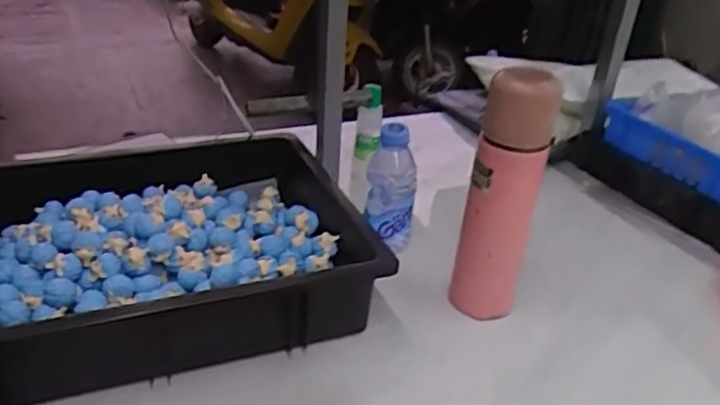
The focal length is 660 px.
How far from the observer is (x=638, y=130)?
914mm

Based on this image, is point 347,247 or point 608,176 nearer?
point 347,247

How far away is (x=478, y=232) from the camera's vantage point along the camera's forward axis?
25.59 inches

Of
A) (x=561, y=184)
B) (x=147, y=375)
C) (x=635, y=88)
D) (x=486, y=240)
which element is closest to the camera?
(x=147, y=375)

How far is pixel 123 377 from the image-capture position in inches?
22.00

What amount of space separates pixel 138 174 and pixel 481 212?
0.38 meters

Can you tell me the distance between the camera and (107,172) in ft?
2.38

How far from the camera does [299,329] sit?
23.93 inches

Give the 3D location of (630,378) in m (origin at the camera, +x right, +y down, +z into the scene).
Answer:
(0.262, 0.172, 0.659)

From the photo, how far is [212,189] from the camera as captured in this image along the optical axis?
79.2cm

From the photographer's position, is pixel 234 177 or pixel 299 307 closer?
pixel 299 307

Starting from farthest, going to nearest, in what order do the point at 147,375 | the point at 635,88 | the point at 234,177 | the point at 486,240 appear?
the point at 635,88 → the point at 234,177 → the point at 486,240 → the point at 147,375

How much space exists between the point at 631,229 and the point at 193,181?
552 millimetres

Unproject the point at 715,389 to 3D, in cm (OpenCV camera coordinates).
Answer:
(33.9, 17.9, 65.3)

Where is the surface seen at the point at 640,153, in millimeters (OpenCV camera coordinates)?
(368, -64, 899)

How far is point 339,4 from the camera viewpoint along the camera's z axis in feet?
2.48

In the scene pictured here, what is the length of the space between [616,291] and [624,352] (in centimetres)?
9.8

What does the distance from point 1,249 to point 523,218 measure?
1.694 feet

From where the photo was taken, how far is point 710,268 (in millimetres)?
810

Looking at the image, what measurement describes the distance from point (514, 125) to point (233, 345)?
1.036ft

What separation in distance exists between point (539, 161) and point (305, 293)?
0.800ft

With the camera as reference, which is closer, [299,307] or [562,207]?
[299,307]

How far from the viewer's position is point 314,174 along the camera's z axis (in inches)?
32.77
